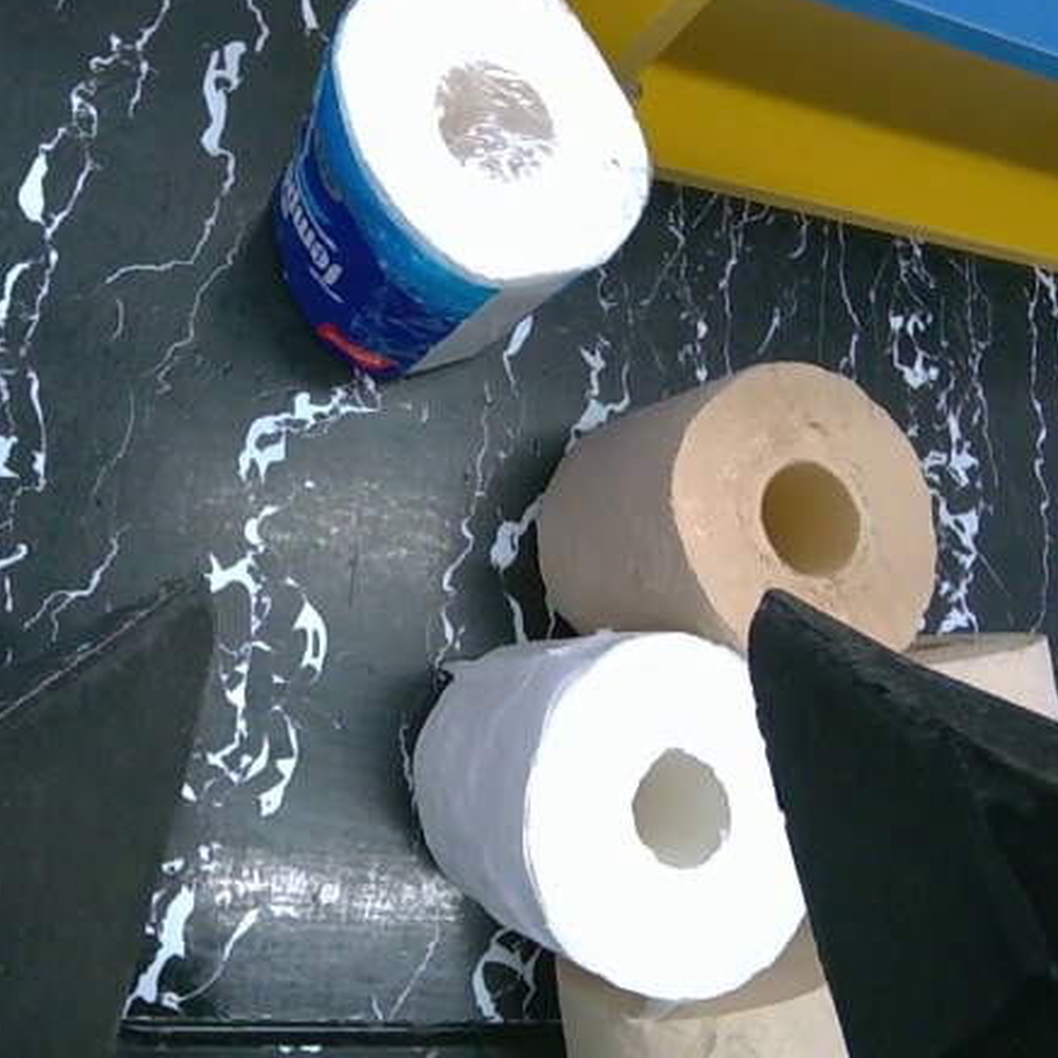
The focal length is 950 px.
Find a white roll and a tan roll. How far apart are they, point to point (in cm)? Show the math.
White roll: pixel (591, 780), depth ≈ 28.2 cm
Tan roll: pixel (763, 478), depth ≈ 31.8 cm
Offset in the image plane ≈ 10.9 cm
Depth offset = 31.8 − 28.2 = 3.6 cm
Straight-line distance = √(offset in the image plane² + depth offset²) = √(10.9² + 3.6²) = 11.5 cm
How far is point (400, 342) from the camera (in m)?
0.347
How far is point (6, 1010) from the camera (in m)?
0.087
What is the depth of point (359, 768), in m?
0.359
